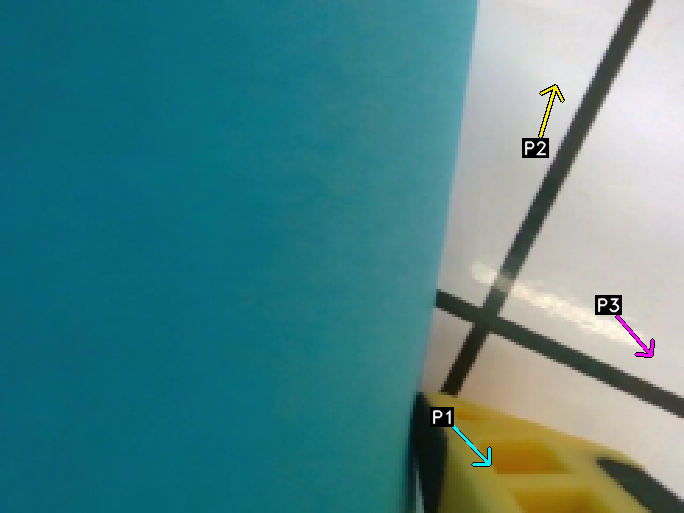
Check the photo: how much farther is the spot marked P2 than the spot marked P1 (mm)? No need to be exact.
26 millimetres
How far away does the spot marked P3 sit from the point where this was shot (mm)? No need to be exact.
90 millimetres
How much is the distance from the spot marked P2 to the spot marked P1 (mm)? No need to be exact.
75 millimetres
